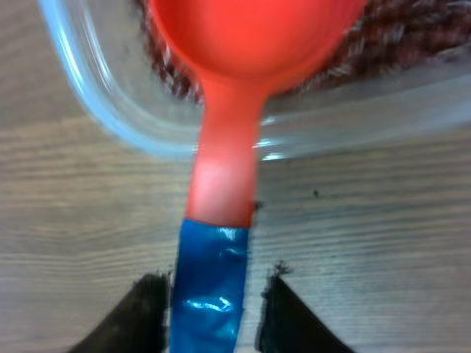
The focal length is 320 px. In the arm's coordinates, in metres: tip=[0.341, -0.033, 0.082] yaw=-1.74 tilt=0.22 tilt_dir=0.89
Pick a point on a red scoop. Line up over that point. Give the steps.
Red scoop: at (253, 44)
Going straight down, the gripper lands at: (218, 291)
Offset right in the picture ≈ 0.005 m
Offset up in the picture ≈ 0.070 m
Picture right, in the arm's axes = (cos(yaw), sin(yaw)) = (cos(-1.74), sin(-1.74)) = (-0.168, -0.986)
Picture up, in the arm's axes = (-sin(yaw), cos(yaw)) = (0.986, -0.168)
Move = offset right * picture right + offset up * picture up = 0.005 * (-0.168, -0.986) + 0.070 * (0.986, -0.168) = (0.068, -0.017) m
New position = tip + move = (0.341, -0.033) + (0.068, -0.017) = (0.409, -0.050) m
Length of the move = sqrt(0.068^2 + (-0.017)^2) = 0.070 m
Already lined up (within 0.02 m)? 0.070 >= 0.02, so no
